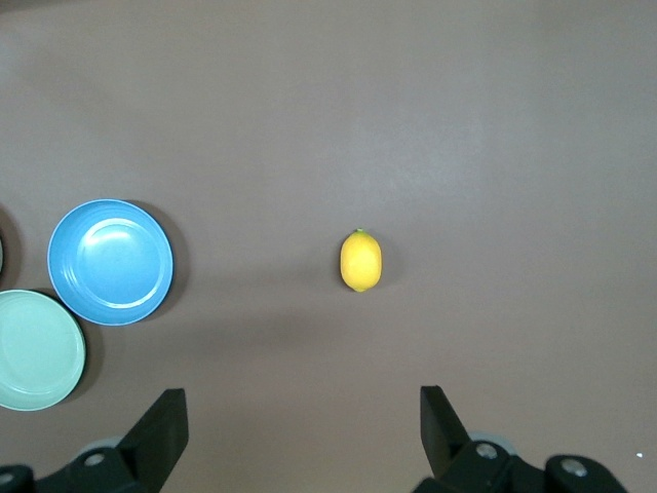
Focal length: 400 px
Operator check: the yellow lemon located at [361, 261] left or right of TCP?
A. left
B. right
B.
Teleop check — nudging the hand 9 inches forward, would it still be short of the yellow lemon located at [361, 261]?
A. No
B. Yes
B.
